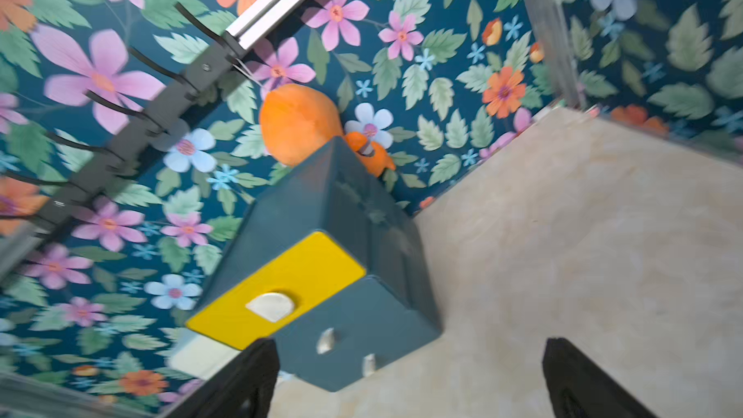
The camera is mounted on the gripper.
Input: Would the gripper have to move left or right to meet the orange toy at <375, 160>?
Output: left
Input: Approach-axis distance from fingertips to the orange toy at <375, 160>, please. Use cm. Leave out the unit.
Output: 42.8
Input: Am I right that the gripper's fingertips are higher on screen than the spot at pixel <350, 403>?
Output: yes
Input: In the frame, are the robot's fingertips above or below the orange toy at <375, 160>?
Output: below
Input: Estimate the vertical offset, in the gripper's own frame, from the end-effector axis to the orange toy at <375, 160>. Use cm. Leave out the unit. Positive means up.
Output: -8.6
